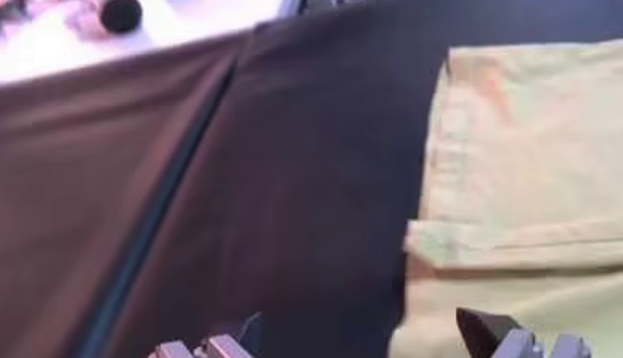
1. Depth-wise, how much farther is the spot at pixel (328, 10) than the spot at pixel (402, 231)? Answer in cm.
31.4cm
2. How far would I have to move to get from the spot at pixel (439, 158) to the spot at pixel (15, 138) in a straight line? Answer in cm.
50.8cm
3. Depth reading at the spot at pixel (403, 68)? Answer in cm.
49.7cm
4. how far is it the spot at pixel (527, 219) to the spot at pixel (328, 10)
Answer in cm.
42.5cm
